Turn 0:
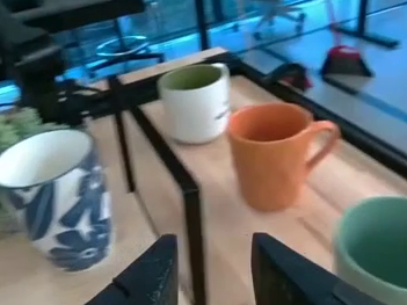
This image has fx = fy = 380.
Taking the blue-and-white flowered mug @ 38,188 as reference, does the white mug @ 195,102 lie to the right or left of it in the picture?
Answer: Right
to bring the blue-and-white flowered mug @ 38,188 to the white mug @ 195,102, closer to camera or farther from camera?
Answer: Farther
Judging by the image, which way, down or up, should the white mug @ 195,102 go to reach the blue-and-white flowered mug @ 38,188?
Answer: Down
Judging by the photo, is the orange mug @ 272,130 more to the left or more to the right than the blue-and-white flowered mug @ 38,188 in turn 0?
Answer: Right
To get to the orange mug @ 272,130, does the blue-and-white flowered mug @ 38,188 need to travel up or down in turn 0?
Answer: Up
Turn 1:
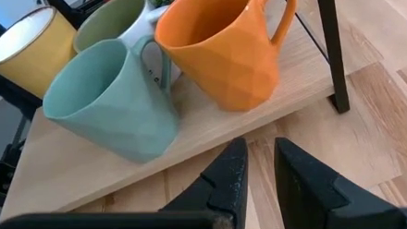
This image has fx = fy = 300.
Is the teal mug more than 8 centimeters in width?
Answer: Yes
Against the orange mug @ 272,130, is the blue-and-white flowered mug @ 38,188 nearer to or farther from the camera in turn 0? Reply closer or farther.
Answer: Closer
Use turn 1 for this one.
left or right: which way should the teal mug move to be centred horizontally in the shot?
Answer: Right
